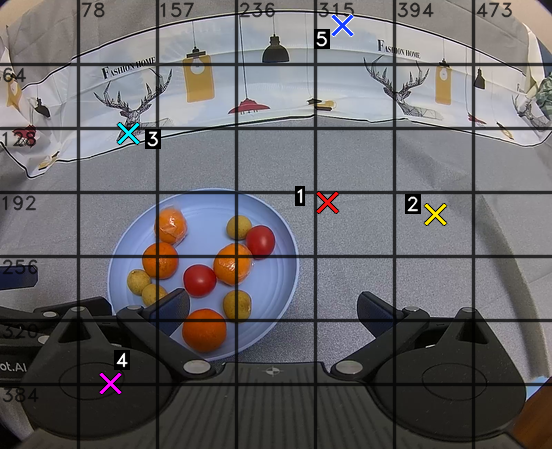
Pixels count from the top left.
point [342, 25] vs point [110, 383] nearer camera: point [110, 383]
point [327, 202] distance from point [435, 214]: 15.8 centimeters
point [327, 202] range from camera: 32.3 centimeters
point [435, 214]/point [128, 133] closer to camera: point [435, 214]
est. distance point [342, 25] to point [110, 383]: 63.8 centimeters
